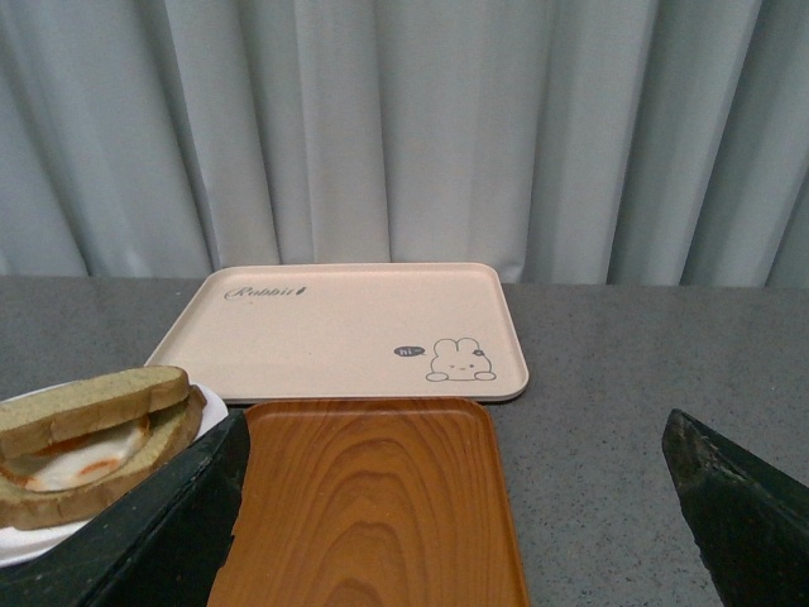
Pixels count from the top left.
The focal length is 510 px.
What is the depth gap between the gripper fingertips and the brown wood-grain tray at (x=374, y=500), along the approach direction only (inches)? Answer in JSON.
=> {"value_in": 6.8}
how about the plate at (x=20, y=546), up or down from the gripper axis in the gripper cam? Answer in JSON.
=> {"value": "down"}
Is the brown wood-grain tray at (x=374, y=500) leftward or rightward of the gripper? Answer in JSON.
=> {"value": "left"}
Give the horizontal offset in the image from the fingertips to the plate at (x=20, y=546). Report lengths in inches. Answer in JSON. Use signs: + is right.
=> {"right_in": -8.7}
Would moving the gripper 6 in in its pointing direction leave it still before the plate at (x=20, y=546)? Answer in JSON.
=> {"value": false}
